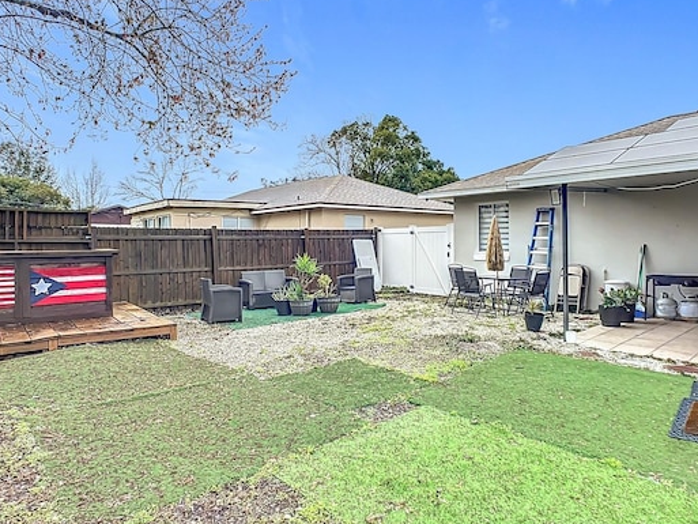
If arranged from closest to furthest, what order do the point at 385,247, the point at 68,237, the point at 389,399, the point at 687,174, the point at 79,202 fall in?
the point at 389,399, the point at 687,174, the point at 68,237, the point at 385,247, the point at 79,202

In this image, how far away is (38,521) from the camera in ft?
8.14

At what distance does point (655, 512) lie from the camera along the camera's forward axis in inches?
96.3

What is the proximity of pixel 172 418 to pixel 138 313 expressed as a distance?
4.79m

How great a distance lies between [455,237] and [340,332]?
520cm

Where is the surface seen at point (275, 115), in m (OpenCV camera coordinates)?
(-0.71, -1.43, 4.42)

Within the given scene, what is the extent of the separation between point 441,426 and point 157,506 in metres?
2.03

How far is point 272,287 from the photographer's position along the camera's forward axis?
1043cm

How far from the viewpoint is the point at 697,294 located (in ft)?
25.1

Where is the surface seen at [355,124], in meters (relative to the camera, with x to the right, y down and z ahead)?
(0.44, -8.59, 28.30)

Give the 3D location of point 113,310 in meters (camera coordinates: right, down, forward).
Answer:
(-4.16, 0.86, 8.30)

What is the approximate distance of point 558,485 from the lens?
2.72 m

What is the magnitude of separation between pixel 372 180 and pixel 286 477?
2570 centimetres

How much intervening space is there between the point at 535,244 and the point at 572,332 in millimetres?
3320

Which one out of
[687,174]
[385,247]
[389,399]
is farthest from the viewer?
[385,247]

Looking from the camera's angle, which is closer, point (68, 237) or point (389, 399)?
point (389, 399)

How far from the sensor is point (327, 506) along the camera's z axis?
2.57m

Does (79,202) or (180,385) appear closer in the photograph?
(180,385)

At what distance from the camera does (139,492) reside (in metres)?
2.75

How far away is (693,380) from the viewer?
4.65 metres

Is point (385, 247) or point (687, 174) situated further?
point (385, 247)

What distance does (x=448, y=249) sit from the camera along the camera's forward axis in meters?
11.7

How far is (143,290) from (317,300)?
12.1ft
